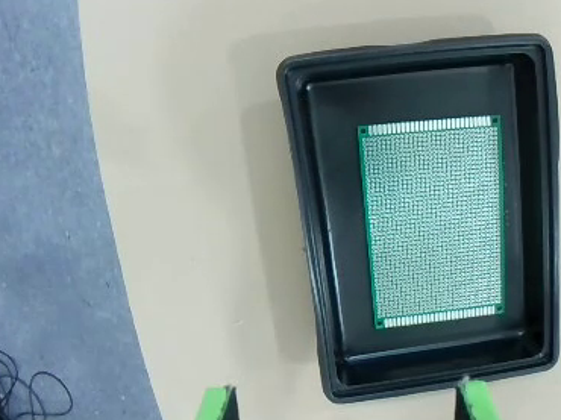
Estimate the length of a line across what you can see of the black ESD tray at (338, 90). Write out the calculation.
Actual span: about 13.3 cm
Edges: (304, 231), (556, 194)
Span in pixels = sqrt((556 - 304)^2 + (231 - 194)^2) = 255 px
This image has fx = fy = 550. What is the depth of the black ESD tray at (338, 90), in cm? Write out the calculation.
Distance = focal length * actual span / span in pixels = 550 * 13.3 / 255 = 28.7 cm
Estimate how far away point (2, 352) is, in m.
1.256
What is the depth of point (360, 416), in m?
0.343
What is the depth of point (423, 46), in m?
0.246
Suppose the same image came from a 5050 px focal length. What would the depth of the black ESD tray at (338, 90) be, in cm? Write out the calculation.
Distance = focal length * actual span / span in pixels = 5050 * 13.3 / 255 = 263.4 cm
